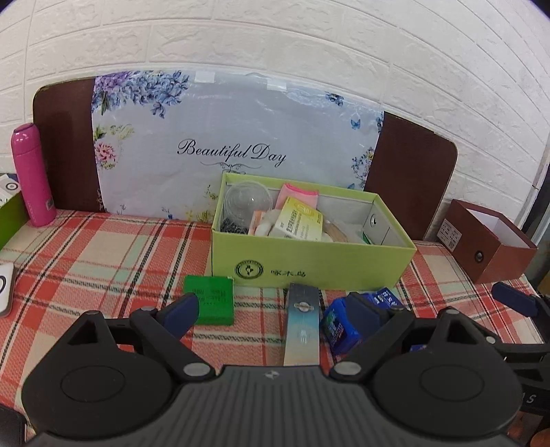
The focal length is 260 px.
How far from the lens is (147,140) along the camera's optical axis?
349 millimetres

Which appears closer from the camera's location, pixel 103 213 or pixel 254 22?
pixel 254 22

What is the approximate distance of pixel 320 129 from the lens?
0.37 meters

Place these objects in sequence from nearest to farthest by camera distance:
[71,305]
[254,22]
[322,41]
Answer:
[71,305] → [254,22] → [322,41]

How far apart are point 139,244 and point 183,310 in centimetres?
29.1

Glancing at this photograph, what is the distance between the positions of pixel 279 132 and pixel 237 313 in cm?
26.7

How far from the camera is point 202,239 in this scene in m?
0.40

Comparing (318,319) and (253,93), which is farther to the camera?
(253,93)

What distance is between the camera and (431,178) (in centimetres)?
43.8

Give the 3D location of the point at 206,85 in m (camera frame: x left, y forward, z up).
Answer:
(0.094, 0.317, 0.212)

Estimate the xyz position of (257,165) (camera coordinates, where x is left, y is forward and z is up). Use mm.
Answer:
(22, 397, 107)

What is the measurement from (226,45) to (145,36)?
5.23 inches

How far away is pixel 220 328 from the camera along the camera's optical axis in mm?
276

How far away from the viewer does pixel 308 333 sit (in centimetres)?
26.4

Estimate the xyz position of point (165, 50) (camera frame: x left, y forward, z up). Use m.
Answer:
(0.161, 0.293, 0.278)

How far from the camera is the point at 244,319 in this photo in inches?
11.44

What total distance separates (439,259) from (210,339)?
47.0 centimetres

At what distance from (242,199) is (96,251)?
25.5 centimetres

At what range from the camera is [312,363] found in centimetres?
23.5

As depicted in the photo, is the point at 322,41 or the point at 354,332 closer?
the point at 354,332

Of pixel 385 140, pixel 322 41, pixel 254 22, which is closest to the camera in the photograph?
pixel 254 22

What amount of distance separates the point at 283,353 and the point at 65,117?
19.50 inches

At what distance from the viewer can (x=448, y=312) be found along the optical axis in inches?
3.24
